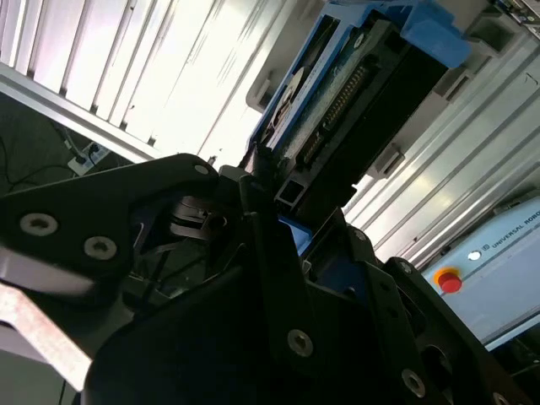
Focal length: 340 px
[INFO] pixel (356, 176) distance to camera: 12.2 centimeters.
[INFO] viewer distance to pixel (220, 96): 40.9 centimeters.
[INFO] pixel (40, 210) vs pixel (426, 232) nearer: Pixel (40, 210).
